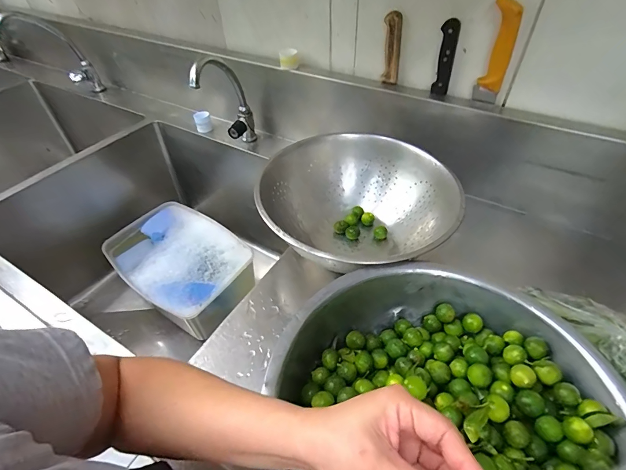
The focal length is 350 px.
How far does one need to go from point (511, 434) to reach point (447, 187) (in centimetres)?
36.6

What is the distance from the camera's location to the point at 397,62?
66.8 cm

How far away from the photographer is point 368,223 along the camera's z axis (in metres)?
0.682

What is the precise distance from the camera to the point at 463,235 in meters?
0.778

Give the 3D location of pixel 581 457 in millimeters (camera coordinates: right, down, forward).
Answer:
(254, 210, 330)

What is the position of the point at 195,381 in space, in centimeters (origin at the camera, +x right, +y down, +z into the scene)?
(-10.1, 12.5, 30.0)

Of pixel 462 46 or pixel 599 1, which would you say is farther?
pixel 462 46

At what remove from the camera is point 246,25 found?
849 mm

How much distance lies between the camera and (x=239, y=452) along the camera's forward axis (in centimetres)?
26.2

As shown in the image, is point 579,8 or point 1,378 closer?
point 1,378

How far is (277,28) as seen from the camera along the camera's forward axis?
81.3 cm

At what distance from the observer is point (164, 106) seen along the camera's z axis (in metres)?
1.019

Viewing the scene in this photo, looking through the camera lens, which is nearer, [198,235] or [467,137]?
[467,137]

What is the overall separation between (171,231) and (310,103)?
0.522 meters

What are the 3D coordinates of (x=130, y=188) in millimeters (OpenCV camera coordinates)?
(-544, -139, 1041)

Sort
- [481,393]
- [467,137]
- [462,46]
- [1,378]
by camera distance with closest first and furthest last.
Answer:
[1,378] → [481,393] → [462,46] → [467,137]

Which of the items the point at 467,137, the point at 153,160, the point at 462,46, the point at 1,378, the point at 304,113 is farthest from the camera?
the point at 153,160

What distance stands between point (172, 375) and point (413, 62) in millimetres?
641

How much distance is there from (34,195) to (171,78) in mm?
500

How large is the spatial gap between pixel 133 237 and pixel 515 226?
37.88 inches

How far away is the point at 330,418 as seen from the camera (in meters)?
0.240

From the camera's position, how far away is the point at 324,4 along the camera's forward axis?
2.275 ft
